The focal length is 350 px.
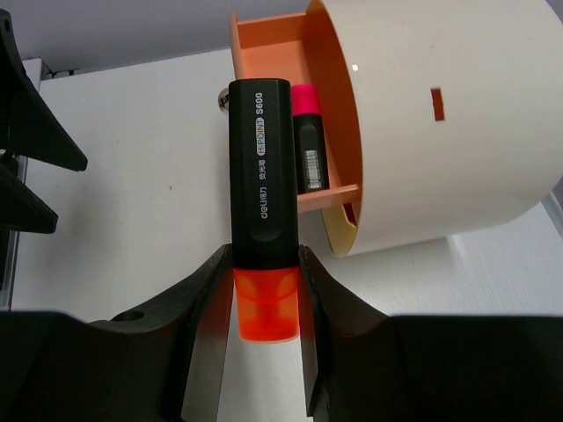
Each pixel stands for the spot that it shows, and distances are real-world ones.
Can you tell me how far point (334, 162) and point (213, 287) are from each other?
0.202m

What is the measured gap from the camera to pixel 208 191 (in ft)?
1.570

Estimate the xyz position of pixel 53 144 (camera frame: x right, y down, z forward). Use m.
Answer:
(-0.187, -0.059, 0.278)

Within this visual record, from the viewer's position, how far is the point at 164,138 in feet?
1.695

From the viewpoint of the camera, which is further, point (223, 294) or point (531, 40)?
point (531, 40)

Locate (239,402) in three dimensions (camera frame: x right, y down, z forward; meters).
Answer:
(-0.046, 0.203, 0.373)

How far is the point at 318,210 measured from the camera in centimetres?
46.0

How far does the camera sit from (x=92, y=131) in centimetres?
52.7

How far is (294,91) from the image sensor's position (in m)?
0.291

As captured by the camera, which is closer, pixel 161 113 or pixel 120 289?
pixel 120 289

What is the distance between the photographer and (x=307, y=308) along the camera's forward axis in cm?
9.5

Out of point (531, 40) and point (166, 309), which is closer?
point (166, 309)

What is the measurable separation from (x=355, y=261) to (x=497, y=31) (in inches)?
10.83

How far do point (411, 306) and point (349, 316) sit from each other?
1.214 ft

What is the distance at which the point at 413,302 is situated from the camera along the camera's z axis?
0.410m

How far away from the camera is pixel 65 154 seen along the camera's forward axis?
28.5 centimetres

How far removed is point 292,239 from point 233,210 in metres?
0.026

